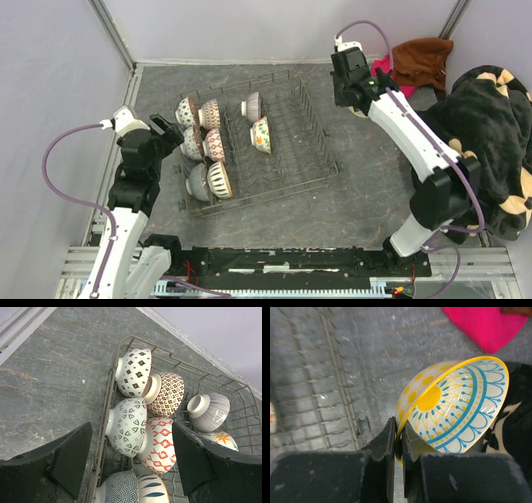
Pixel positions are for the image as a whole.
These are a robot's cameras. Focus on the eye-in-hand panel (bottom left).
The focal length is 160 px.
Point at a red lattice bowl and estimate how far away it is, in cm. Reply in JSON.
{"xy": [157, 444], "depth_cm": 27.9}
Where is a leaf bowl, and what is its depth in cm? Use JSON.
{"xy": [151, 490], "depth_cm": 25.7}
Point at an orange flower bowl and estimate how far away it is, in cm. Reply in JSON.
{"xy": [221, 439], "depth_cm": 34.7}
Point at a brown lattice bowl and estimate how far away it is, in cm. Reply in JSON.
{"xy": [168, 393], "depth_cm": 32.0}
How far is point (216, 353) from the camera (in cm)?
56.6
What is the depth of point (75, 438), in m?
0.11
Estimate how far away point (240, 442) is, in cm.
53.3
